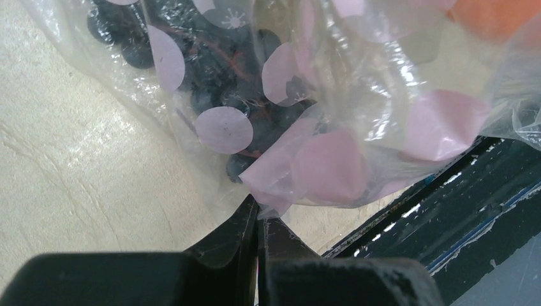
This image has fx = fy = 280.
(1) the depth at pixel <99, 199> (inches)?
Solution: about 6.5 in
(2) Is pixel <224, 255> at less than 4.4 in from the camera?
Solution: yes
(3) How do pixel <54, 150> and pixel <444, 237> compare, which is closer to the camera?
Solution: pixel <54, 150>
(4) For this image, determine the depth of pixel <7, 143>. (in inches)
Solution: about 5.8 in
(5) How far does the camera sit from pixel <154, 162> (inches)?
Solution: about 6.7 in
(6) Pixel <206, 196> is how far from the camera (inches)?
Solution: about 7.2 in
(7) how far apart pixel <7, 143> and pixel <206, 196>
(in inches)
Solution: about 4.4 in
